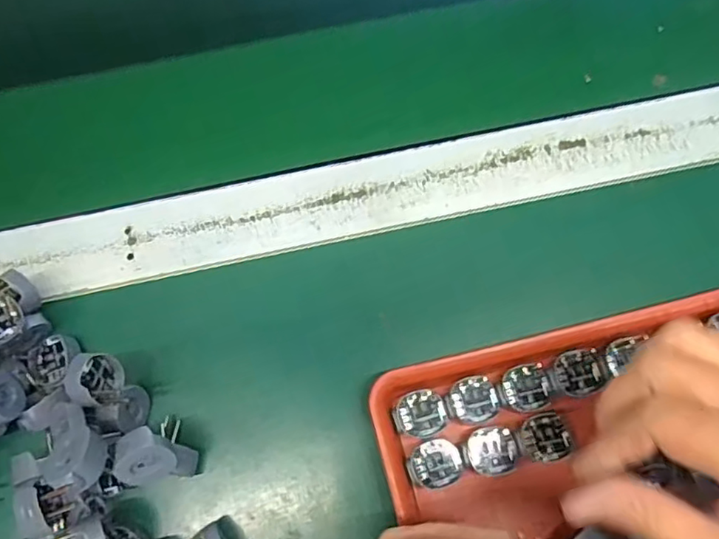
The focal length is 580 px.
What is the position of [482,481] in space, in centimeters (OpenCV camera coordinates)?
(6.5, 11.2, 31.0)

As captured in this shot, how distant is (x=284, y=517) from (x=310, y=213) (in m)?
0.176

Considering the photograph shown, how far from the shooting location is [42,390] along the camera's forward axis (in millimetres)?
313

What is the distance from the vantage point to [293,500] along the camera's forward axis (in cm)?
31.5

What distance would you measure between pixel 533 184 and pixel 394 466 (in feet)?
0.635

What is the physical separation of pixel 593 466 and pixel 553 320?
0.276m

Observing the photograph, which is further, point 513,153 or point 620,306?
point 620,306

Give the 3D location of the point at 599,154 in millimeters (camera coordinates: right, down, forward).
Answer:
(152, -73, 380)

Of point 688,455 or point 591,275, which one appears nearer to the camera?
point 688,455

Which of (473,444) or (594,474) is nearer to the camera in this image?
(594,474)

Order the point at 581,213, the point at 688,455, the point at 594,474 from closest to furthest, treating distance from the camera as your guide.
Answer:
the point at 688,455
the point at 594,474
the point at 581,213

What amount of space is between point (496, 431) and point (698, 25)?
0.582 m

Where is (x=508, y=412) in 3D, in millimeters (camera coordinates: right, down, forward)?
(81, 78, 321)

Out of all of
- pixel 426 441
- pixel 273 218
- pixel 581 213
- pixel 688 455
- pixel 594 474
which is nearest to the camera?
pixel 688 455

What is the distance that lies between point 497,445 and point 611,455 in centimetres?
7.9

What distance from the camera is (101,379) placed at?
0.289 metres

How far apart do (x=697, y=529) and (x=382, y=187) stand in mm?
234

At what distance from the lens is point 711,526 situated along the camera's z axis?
0.225 m

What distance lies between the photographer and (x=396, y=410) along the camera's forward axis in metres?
0.318

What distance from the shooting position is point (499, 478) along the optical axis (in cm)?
31.0

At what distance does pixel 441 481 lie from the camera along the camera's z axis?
1.016ft

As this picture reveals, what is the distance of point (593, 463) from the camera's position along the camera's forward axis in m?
0.248

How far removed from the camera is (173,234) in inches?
13.98
